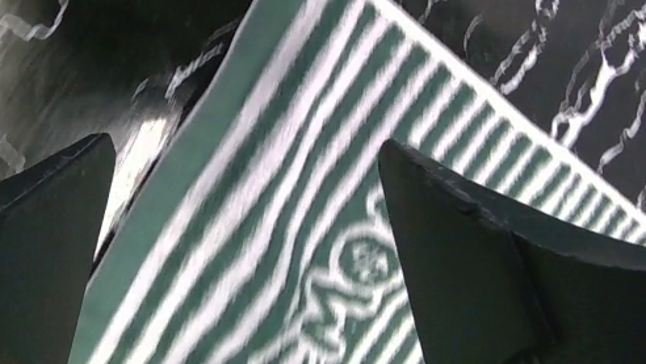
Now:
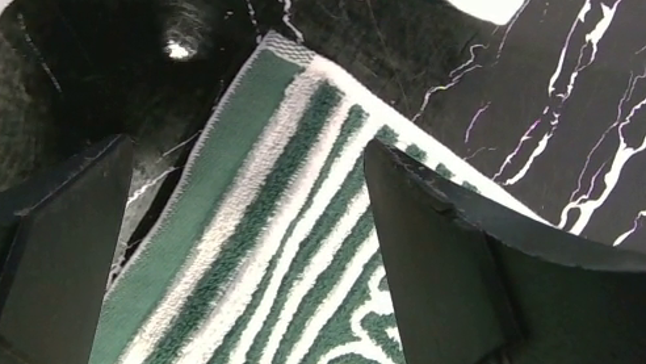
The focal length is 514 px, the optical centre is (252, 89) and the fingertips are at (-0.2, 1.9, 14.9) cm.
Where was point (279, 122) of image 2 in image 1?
[307, 11]
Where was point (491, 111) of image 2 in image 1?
[485, 19]
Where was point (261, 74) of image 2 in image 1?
out of view
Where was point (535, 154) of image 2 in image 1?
[526, 65]
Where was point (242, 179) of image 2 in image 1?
[276, 58]
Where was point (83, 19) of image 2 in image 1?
out of view
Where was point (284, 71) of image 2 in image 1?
out of view
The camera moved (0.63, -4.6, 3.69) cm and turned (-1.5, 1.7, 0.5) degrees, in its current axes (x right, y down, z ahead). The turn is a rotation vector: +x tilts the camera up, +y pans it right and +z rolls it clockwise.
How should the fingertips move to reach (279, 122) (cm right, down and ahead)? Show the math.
Same point in image 1: (307, 11)
Lens distortion: small
Without the rotation = (307, 11) rotated by (1.5, -1.7, -0.5) degrees = (291, -3)
Shift in y = -3 - 122 = -125 px
Pixels from centre = -3 - 89 = -92 px
Depth = (focal length × move down - pixels from centre × move ahead) / shift = (514 × (-4.6) - (-92) × 3.69) / (-125) = (-2364.4 - (-339.48)) / (-125) = -2024.92 / (-125) = 16.2 cm
Right of the camera = (x - centre x) × depth / focal length = (279 - 252) × 16.2 / 514 = 0.9 cm
Down from the camera = (y - centre y) × depth / focal length = (122 - 89) × 16.2 / 514 = 1.0 cm
Offset = (right, down, depth) - fingertips = (0.9, 1.0, 16.2) - (-0.2, 1.9, 14.9) = (1.1, -0.9, 1.3) cm
Between the fingers? no
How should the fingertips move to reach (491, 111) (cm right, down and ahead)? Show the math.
Same point in image 1: (485, 19)
Lens distortion: small
Without the rotation = (485, 19) rotated by (1.5, -1.7, -0.5) degrees = (467, 4)
Shift in y = 4 - 111 = -107 px
Pixels from centre = 4 - 89 = -85 px
Depth = (focal length × move down - pixels from centre × move ahead) / shift = (514 × (-4.6) - (-85) × 3.69) / (-107) = (-2364.4 - (-313.65)) / (-107) = -2050.75 / (-107) = 19.2 cm
Right of the camera = (x - centre x) × depth / focal length = (491 - 252) × 19.2 / 514 = 8.9 cm
Down from the camera = (y - centre y) × depth / focal length = (111 - 89) × 19.2 / 514 = 0.8 cm
Offset = (right, down, depth) - fingertips = (8.9, 0.8, 19.2) - (-0.2, 1.9, 14.9) = (9.1, -1.1, 4.3) cm
Between the fingers? no
